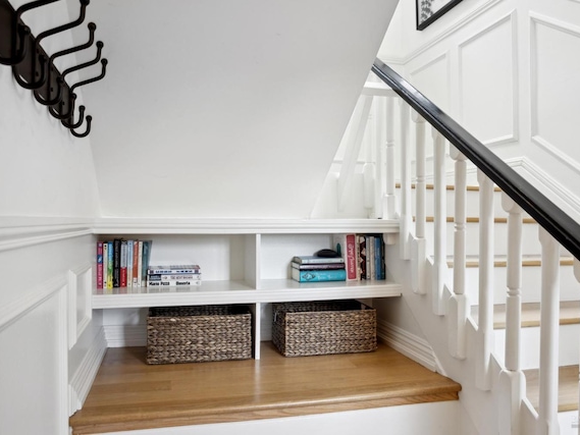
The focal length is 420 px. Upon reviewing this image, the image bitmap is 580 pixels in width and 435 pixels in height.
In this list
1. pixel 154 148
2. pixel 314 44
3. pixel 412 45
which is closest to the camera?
pixel 314 44

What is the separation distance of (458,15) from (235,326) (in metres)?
2.21

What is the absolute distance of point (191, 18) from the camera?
117 cm

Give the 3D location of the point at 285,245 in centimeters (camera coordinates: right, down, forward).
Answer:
(-2, 14, 209)

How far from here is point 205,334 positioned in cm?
165

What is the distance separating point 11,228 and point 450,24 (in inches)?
104

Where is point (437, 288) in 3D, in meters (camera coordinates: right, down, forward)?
(0.52, 0.25, 1.50)

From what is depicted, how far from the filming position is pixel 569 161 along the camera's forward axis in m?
1.84

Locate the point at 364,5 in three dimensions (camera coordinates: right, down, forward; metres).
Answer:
(0.22, -0.62, 1.23)

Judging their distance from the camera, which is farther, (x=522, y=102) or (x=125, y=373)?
(x=522, y=102)

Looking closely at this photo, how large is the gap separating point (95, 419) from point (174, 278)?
2.24 ft

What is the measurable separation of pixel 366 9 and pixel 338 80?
0.85ft

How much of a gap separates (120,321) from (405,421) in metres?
1.27

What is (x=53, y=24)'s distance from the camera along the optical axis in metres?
1.00

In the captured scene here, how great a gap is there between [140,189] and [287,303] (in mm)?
831

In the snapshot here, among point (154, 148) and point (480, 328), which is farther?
point (154, 148)

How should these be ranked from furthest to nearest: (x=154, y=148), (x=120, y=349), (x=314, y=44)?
(x=120, y=349), (x=154, y=148), (x=314, y=44)

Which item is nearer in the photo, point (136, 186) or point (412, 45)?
point (136, 186)

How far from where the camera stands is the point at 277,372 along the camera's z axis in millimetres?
1547

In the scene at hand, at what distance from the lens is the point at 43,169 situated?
3.03ft

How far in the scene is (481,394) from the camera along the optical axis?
1.32 meters

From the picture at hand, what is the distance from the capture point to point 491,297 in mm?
1289

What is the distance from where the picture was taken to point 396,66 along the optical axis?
303 cm
